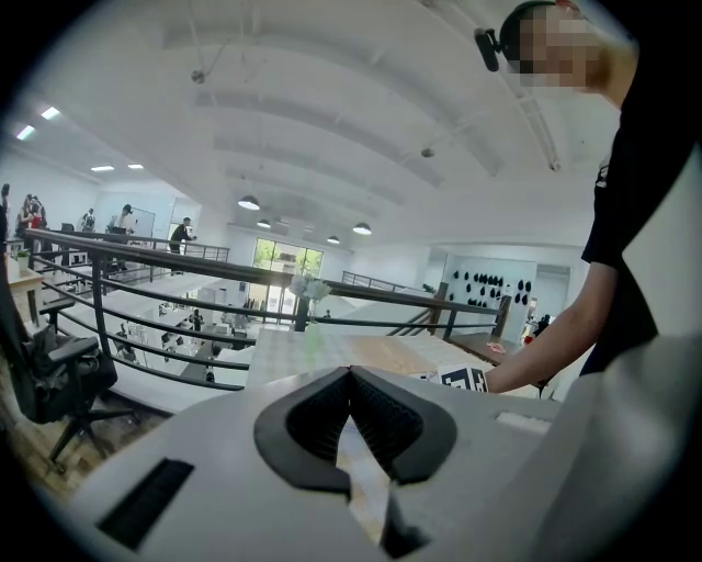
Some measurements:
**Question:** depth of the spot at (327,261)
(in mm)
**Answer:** 6130 mm.

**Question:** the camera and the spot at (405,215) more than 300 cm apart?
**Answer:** Yes.

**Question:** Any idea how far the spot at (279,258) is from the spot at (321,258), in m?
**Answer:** 1.589 m.

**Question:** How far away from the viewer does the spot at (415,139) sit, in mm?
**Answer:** 2244 mm.

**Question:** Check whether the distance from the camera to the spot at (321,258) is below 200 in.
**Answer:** No.

